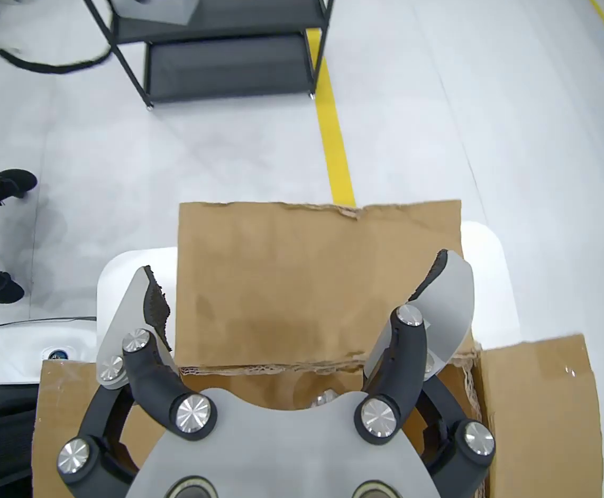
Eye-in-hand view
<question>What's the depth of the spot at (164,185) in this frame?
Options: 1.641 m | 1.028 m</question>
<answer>1.028 m</answer>
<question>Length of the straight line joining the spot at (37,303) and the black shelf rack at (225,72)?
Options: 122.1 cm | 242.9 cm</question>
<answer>122.1 cm</answer>
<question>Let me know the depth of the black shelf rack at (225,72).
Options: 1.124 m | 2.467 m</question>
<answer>1.124 m</answer>
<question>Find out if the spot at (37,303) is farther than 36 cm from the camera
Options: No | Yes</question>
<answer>Yes</answer>
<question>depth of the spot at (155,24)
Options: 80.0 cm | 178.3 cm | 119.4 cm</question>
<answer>80.0 cm</answer>
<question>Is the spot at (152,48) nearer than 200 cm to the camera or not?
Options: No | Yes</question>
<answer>Yes</answer>
